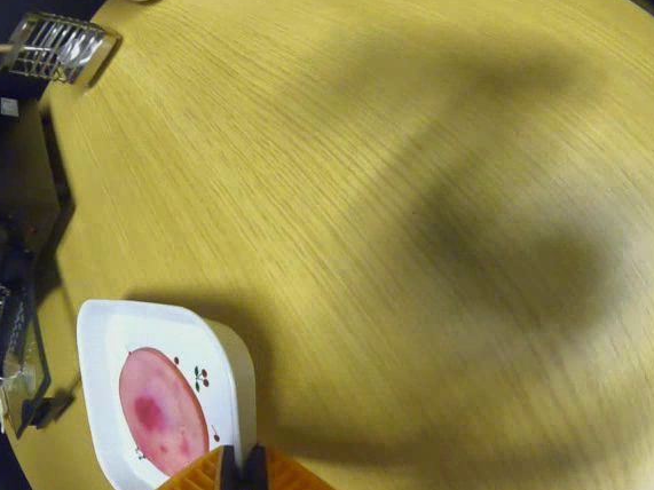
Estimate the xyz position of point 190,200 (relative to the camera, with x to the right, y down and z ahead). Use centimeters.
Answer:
(-7.4, -3.0, 19.4)

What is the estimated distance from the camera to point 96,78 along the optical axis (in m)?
0.256

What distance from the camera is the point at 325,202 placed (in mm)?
159

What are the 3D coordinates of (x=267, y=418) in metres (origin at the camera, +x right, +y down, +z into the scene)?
(-0.027, 0.098, 0.163)

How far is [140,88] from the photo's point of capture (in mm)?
227

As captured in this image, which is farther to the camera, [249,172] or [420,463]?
[249,172]

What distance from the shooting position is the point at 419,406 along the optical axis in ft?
0.437

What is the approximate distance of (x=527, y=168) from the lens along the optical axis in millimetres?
124

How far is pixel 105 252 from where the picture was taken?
234mm

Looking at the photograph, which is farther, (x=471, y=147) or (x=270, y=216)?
(x=270, y=216)

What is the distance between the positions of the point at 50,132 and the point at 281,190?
0.954 feet

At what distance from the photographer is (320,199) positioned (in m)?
0.160

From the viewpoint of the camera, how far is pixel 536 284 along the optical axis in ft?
0.392

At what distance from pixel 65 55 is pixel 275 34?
0.219 m

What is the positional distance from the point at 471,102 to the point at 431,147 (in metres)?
0.030

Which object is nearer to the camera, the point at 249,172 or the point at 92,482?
the point at 249,172

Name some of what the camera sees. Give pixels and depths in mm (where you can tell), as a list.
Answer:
- food (163, 412)
- small wire rack (56, 47)
- wooden table (422, 161): 142 mm
- white plate (108, 333): 199 mm

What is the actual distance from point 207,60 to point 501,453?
0.283m
